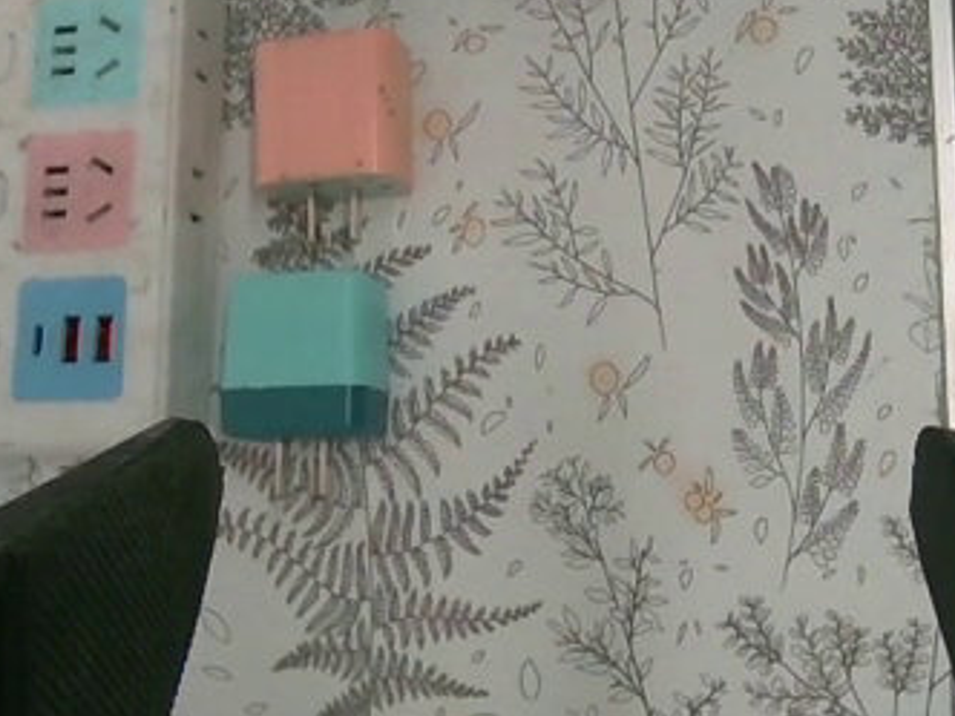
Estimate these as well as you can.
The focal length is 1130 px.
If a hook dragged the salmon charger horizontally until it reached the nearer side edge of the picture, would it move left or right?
left

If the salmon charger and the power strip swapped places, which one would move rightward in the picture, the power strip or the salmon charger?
the power strip

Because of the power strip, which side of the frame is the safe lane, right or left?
right

